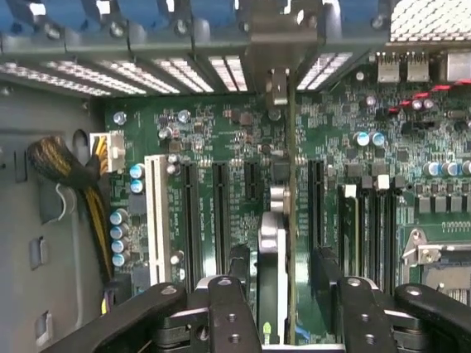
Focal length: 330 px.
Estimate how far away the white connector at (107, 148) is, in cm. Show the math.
Actual size ≈ 2.3 cm
Edges: (106, 133), (109, 172)
Size in pixels = sqrt((109 - 106)^2 + (172 - 133)^2) = 39 px
Depth = focal length * actual size / size in pixels = 330 * 2.3 / 39 = 19.5 cm
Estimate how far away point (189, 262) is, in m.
0.213
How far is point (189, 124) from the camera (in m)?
0.210
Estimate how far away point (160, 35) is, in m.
0.101
